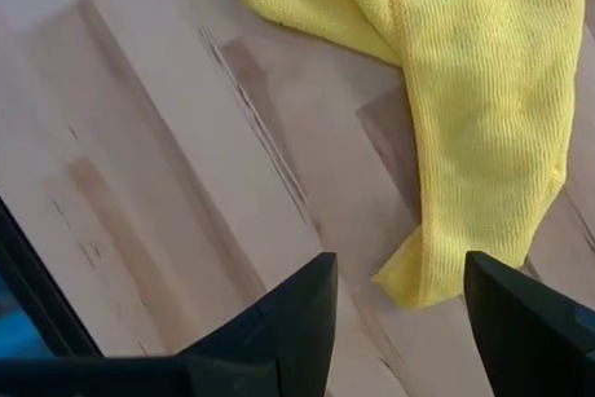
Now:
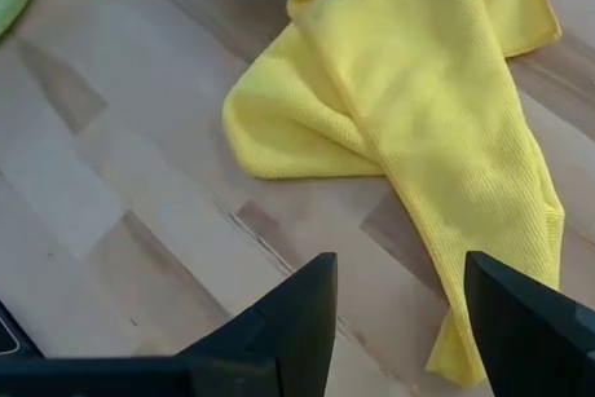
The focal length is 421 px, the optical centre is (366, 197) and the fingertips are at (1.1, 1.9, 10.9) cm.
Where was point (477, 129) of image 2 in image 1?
[522, 64]
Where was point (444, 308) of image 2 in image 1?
[413, 227]
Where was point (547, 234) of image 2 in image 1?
[543, 198]
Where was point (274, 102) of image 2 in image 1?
out of view
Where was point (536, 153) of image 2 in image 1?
[570, 111]
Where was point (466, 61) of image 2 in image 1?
out of view
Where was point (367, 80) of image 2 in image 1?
out of view
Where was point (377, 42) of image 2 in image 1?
out of view
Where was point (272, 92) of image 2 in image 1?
out of view
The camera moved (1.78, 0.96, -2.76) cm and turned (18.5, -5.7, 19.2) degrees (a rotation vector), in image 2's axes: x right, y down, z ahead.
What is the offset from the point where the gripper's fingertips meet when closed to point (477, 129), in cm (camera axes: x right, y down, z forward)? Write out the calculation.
Same point in image 1: (522, 64)
Lens distortion: small
Without the rotation = (522, 64) rotated by (-18.5, 5.7, -19.2) degrees = (529, 151)
Shift in x = 529 - 477 = 52 px
Pixels from centre = 529 - 366 = 163 px
Depth = (focal length * move right - pixels from centre * move ahead) / shift = (421 * 1.78 - 163 * (-2.76)) / 52 = (749.38 - (-449.88)) / 52 = 1199.26 / 52 = 23.1 cm
Right of the camera = (x - centre x) * depth / focal length = (477 - 366) * 23.1 / 421 = 6.1 cm
Down from the camera = (y - centre y) * depth / focal length = (129 - 197) * 23.1 / 421 = -3.7 cm
Offset = (right, down, depth) - fingertips = (6.1, -3.7, 23.1) - (1.1, 1.9, 10.9) = (5.0, -5.6, 12.2) cm
Is that point where the fingertips would close? no
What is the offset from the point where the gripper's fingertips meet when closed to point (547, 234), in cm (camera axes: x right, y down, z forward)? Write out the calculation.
Same point in image 1: (543, 198)
Lens distortion: small
Without the rotation = (543, 198) rotated by (-18.5, 5.7, -19.2) degrees = (614, 267)
Shift in x = 614 - 547 = 67 px
Pixels from centre = 614 - 366 = 248 px
Depth = (focal length * move right - pixels from centre * move ahead) / shift = (421 * 1.78 - 248 * (-2.76)) / 67 = (749.38 - (-684.48)) / 67 = 1433.86 / 67 = 21.4 cm
Right of the camera = (x - centre x) * depth / focal length = (547 - 366) * 21.4 / 421 = 9.2 cm
Down from the camera = (y - centre y) * depth / focal length = (234 - 197) * 21.4 / 421 = 1.9 cm
Offset = (right, down, depth) - fingertips = (9.2, 1.9, 21.4) - (1.1, 1.9, 10.9) = (8.1, 0.0, 10.5) cm
Is that point where the fingertips would close? no
